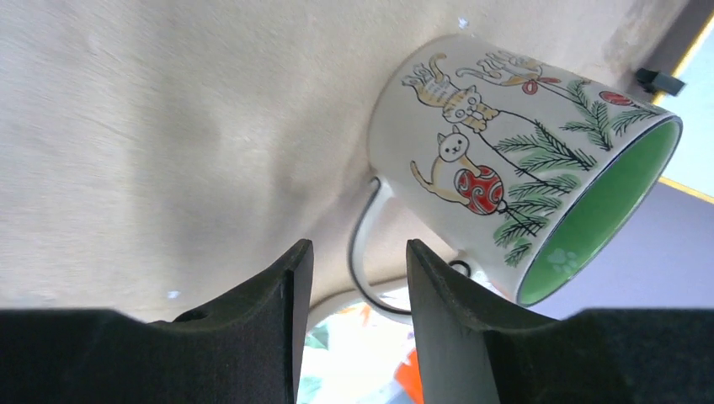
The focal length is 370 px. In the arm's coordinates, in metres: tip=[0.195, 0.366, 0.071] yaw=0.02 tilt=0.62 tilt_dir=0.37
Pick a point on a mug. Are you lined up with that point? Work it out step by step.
Mug: pixel (521, 155)
Where the gripper would land if lowered vertically: (293, 172)
Offset right in the image ≈ 0.062 m
Offset up in the image ≈ 0.032 m
Image right, in the arm's axes = (cos(yaw), sin(yaw)) = (cos(0.02), sin(0.02)) = (1.000, 0.020)
Image up, in the arm's axes = (-sin(yaw), cos(yaw)) = (-0.020, 1.000)
Move = offset right × image right + offset up × image up = 0.062 × (1.000, 0.020) + 0.032 × (-0.020, 1.000) = (0.061, 0.033) m
New position = tip + move = (0.195, 0.366) + (0.061, 0.033) = (0.256, 0.399) m
Distance to move = √(0.061² + 0.033²) = 0.069 m
Lined up (within 0.02 m)? 0.069 ≥ 0.02, so no
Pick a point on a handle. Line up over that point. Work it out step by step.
Handle: pixel (355, 254)
Where the gripper would land if lowered vertically: (293, 172)
Offset right in the image ≈ 0.024 m
Offset up in the image ≈ -0.056 m
Image right, in the arm's axes = (cos(yaw), sin(yaw)) = (cos(0.02), sin(0.02)) = (1.000, 0.020)
Image up, in the arm's axes = (-sin(yaw), cos(yaw)) = (-0.020, 1.000)
Move = offset right × image right + offset up × image up = 0.024 × (1.000, 0.020) + (-0.056) × (-0.020, 1.000) = (0.025, -0.056) m
New position = tip + move = (0.195, 0.366) + (0.025, -0.056) = (0.220, 0.310) m
Distance to move = √(0.025² + (-0.056)²) = 0.061 m
Lined up before the move (within 0.02 m)? 0.061 ≥ 0.02, so no
